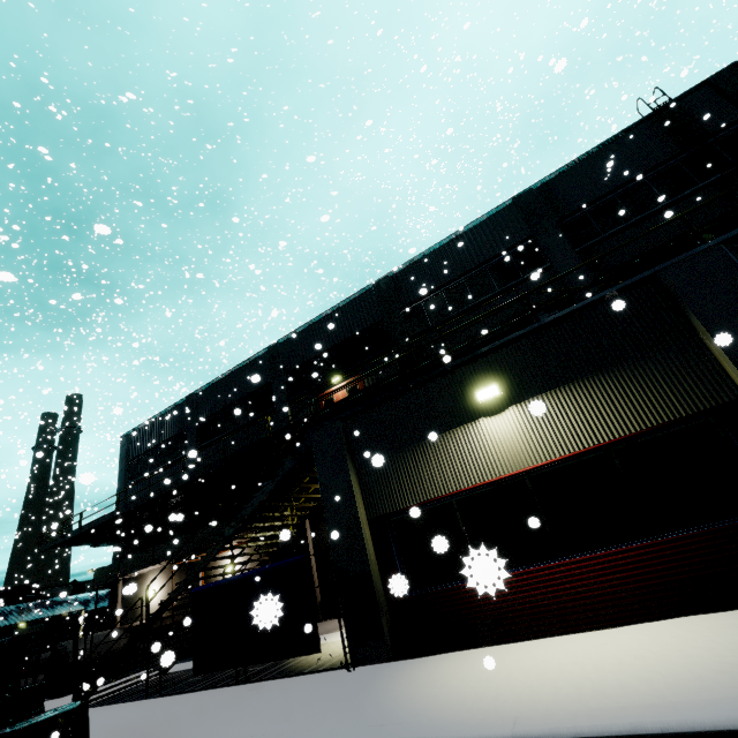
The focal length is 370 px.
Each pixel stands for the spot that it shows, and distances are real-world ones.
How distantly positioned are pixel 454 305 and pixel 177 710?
1649 centimetres

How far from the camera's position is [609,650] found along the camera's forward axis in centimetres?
450

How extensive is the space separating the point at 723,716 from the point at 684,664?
1.21 m

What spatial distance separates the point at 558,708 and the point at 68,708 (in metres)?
6.39

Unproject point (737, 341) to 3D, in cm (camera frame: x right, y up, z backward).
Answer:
(570, 42, -571)

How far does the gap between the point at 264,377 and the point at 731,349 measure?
2119 centimetres

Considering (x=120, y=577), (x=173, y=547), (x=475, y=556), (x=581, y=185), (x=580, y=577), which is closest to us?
(x=475, y=556)

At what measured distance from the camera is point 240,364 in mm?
24375

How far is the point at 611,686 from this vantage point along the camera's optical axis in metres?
3.62

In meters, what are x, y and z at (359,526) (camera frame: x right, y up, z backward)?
(-0.21, -3.43, -8.05)

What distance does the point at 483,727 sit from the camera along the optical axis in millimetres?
3488

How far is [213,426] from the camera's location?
24.4m

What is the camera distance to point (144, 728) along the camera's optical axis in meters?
6.75

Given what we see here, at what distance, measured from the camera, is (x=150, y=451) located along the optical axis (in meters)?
27.0

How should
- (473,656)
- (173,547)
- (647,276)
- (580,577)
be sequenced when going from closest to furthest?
(473,656), (580,577), (647,276), (173,547)

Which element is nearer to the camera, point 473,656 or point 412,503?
point 473,656

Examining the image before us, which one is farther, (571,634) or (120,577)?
(120,577)

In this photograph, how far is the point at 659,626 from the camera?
190 inches

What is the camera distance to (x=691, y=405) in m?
5.95

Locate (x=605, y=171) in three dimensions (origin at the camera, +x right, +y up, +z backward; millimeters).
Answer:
(10170, 8487, -15836)

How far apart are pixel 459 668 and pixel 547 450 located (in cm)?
375

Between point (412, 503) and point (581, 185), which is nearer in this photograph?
point (412, 503)

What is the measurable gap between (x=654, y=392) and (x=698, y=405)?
58 cm
